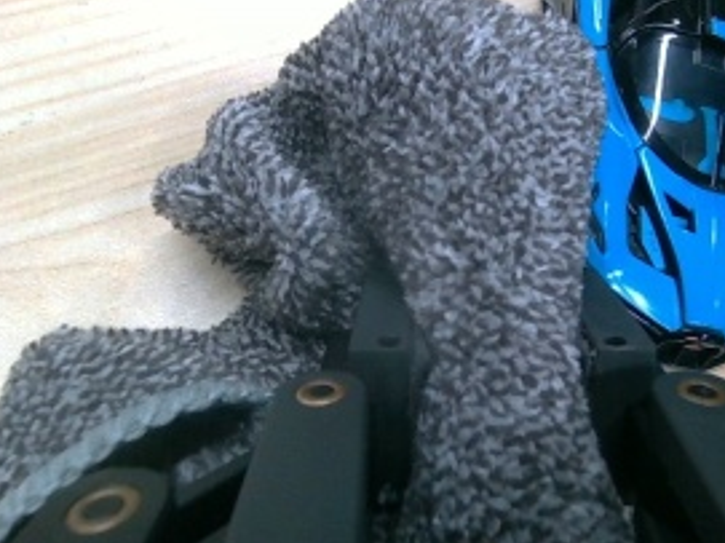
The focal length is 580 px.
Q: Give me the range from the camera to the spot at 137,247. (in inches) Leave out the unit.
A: 4.8
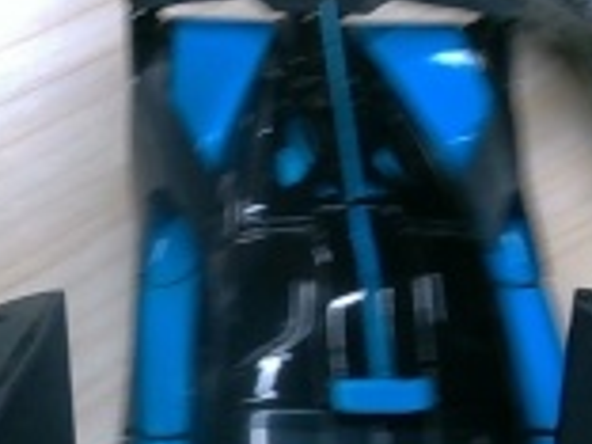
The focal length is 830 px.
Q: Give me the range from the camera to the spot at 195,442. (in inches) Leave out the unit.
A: 4.1
